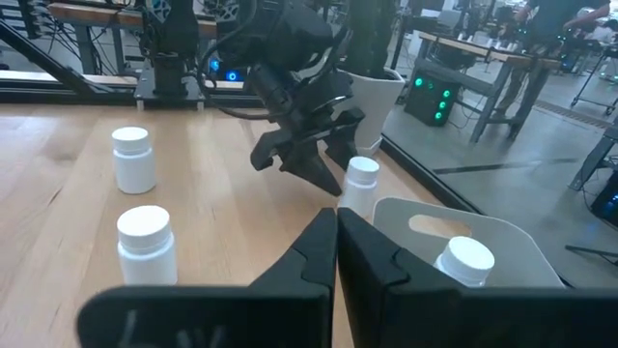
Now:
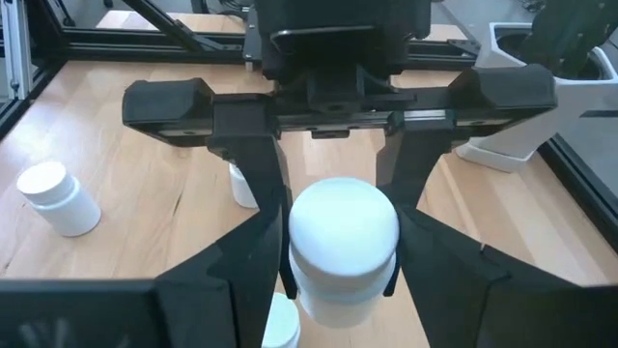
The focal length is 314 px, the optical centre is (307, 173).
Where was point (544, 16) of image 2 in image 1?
[350, 44]
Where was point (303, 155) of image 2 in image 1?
[189, 159]
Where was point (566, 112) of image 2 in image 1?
[381, 105]
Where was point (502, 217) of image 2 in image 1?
hidden
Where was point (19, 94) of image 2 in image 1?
out of view
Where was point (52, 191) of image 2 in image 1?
out of view
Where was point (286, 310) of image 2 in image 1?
[155, 216]
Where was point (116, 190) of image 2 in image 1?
out of view
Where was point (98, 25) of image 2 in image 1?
out of view
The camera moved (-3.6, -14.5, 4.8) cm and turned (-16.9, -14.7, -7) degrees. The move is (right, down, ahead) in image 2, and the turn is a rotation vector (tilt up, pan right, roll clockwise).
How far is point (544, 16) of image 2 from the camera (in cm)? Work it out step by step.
Match in image 1: (350, 44)
Lens distortion: small
Corrected for the turn = (350, 44) rotated by (16.9, 14.7, 7) degrees = (484, -88)
Disparity in y = -88 − 16 = -104 px
Pixels from centre = -88 − 173 = -261 px
Depth = (focal length × move down − pixels from centre × move ahead) ÷ disparity = (314 × (-14.5) − (-261) × 4.8) ÷ (-104) = (-4553 − (-1252.8)) ÷ (-104) = -3300.2 ÷ (-104) = 31.7 cm
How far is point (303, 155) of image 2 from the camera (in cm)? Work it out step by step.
Match in image 1: (189, 159)
Lens distortion: small
Corrected for the turn = (189, 159) rotated by (16.9, 14.7, 7) degrees = (279, 56)
Disparity in y = 56 − 155 = -99 px
Pixels from centre = 56 − 173 = -117 px
Depth = (focal length × move down − pixels from centre × move ahead) ÷ disparity = (314 × (-14.5) − (-117) × 4.8) ÷ (-99) = (-4553 − (-561.6)) ÷ (-99) = -3991.4 ÷ (-99) = 40.3 cm
